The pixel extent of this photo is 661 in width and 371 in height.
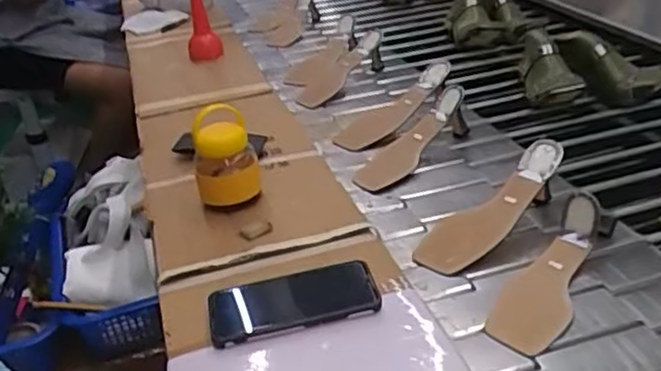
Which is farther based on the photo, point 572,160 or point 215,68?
point 215,68

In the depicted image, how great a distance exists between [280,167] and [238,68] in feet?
1.399

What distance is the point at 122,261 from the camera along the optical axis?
0.997m

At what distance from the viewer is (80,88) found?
2.141m

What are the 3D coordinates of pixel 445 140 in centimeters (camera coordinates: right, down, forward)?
(18.5, -7.2, 106.8)

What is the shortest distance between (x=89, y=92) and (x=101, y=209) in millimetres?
1232

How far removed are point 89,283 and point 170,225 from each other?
0.711 ft

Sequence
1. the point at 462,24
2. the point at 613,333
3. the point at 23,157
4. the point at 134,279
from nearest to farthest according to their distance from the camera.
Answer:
the point at 613,333 → the point at 134,279 → the point at 462,24 → the point at 23,157

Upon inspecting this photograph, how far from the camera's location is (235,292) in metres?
0.678

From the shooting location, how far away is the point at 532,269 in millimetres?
744

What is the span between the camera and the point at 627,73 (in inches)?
44.01

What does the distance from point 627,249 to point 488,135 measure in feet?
1.086

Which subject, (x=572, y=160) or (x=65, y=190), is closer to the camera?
(x=572, y=160)

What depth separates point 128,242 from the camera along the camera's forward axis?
1.013 meters

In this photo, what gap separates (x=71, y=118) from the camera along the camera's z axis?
7.247ft

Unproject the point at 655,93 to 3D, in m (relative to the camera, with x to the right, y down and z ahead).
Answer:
(0.526, -0.149, 1.082)

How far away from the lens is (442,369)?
58.1 cm

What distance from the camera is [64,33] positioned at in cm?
204.8

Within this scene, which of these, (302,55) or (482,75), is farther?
(302,55)

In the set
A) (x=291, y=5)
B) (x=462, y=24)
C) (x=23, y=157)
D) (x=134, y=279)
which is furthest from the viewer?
(x=23, y=157)

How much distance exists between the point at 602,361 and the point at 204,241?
45.4 centimetres

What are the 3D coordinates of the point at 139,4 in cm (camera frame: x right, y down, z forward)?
(-49.1, -46.8, 172.0)

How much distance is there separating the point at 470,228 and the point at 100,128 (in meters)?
1.660
